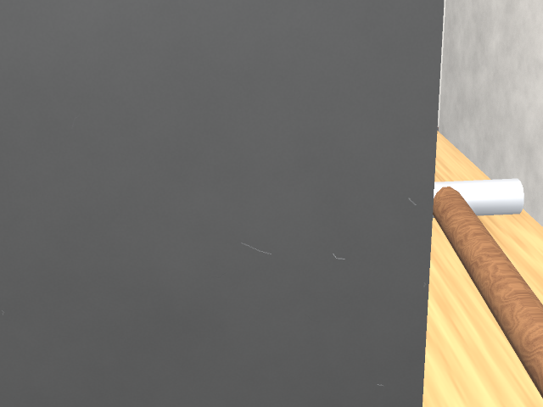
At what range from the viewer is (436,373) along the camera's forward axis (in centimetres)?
34.7

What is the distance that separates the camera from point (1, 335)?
0.254 metres

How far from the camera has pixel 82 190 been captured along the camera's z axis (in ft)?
0.771

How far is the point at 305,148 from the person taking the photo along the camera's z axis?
0.234m

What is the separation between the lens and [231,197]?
23.9 cm

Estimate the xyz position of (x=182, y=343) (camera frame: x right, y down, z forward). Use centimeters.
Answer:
(-3.3, 5.2, 26.0)

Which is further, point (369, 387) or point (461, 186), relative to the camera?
point (461, 186)

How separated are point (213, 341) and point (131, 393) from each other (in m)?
0.039

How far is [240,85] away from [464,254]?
0.250 metres

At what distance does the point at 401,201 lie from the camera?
9.61 inches

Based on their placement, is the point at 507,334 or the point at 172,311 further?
the point at 507,334

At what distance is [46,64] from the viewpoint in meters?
0.218

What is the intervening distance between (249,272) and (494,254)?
8.21 inches

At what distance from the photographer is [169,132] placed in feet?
0.752

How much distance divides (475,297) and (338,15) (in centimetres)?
24.7

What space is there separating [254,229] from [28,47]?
94mm

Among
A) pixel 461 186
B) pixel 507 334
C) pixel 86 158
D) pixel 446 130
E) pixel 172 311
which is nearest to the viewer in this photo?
pixel 86 158

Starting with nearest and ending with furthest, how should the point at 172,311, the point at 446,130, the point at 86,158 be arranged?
1. the point at 86,158
2. the point at 172,311
3. the point at 446,130

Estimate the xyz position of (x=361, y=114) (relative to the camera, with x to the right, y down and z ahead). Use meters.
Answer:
(0.030, -0.030, 0.231)

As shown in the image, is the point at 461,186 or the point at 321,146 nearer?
the point at 321,146

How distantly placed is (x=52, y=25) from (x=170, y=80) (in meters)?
0.039

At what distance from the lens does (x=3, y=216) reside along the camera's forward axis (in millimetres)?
237

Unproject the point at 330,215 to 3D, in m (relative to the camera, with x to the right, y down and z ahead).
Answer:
(0.021, 0.004, 0.244)
